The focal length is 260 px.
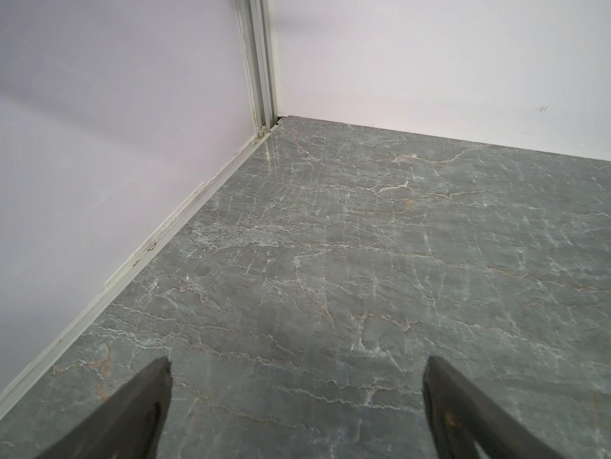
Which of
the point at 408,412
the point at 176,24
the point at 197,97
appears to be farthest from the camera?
the point at 197,97

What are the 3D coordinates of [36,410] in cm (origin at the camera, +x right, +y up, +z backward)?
(-18.0, -11.3, -16.4)

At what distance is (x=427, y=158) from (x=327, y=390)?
292 millimetres

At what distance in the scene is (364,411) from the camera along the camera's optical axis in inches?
6.43

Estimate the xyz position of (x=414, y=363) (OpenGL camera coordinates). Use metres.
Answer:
(0.074, -0.085, -0.181)

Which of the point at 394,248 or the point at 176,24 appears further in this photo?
the point at 176,24

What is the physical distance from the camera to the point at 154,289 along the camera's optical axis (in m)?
0.223

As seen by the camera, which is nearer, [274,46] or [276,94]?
[274,46]

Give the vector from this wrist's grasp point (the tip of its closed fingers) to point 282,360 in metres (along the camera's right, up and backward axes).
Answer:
(-0.012, -0.037, -0.087)

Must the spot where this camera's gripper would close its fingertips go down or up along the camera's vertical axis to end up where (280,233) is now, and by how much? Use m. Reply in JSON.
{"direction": "up", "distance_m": 0.046}

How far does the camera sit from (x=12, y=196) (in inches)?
7.35

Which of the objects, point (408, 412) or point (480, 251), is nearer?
point (408, 412)

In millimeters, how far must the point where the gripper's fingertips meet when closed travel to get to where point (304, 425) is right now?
89

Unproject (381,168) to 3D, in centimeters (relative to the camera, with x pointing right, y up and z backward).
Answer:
(9.6, 7.2, -33.3)

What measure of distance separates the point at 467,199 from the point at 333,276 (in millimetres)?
176

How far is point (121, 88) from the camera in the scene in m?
0.247

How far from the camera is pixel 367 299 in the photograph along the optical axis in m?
0.213

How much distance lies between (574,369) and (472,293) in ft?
0.217

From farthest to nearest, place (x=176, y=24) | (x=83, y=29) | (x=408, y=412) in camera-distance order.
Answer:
1. (x=176, y=24)
2. (x=83, y=29)
3. (x=408, y=412)

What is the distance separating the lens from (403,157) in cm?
34.8

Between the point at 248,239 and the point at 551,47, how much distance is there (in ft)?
1.316

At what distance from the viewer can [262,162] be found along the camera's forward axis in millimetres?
353

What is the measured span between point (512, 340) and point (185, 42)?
1.396 ft

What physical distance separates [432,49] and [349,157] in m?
0.169

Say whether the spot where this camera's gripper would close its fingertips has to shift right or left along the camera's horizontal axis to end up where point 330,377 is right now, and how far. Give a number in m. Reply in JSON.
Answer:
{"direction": "right", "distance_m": 0.022}

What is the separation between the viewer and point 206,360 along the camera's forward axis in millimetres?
183

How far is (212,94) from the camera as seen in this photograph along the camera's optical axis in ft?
1.175
